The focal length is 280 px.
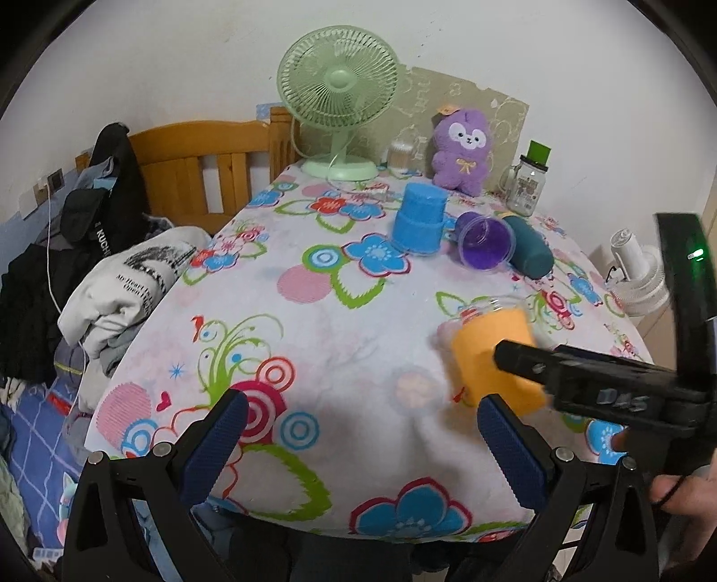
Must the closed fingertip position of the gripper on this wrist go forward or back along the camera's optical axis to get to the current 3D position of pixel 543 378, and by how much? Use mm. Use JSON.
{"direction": "back", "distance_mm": 19}

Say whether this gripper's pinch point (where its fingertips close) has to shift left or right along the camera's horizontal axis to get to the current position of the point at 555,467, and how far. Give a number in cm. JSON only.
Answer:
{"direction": "right", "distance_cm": 5.8}

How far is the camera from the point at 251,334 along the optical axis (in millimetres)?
225

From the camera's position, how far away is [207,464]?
0.226ft

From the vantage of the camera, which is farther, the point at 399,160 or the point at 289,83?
the point at 399,160

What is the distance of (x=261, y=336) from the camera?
0.23 meters

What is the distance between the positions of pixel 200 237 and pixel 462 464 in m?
0.67

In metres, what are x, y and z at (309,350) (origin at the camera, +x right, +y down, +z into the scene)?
(-0.042, 0.031, 0.222)

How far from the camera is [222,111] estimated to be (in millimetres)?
526

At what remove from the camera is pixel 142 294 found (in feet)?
1.09

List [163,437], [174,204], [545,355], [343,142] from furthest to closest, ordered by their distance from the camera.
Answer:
[174,204]
[343,142]
[163,437]
[545,355]

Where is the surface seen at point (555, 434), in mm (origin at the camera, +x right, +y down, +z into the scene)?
(172, 108, 181)

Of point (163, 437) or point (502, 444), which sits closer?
point (502, 444)

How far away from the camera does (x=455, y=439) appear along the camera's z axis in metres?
0.18

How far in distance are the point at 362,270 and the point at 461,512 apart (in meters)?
0.26

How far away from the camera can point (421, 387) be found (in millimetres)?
209

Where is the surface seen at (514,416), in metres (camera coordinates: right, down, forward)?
(0.057, 0.039, 0.086)

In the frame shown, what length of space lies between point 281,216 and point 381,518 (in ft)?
1.28

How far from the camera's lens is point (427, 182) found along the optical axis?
0.59m

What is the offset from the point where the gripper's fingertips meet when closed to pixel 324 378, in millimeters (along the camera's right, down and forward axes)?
(-27, 15, 75)

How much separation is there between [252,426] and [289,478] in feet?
0.15

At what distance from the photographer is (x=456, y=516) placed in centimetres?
13.7

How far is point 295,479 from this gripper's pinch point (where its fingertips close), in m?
0.08

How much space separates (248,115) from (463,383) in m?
0.77

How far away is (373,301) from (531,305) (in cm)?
20.8

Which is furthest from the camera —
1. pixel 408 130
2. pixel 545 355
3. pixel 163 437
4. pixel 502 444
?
pixel 408 130
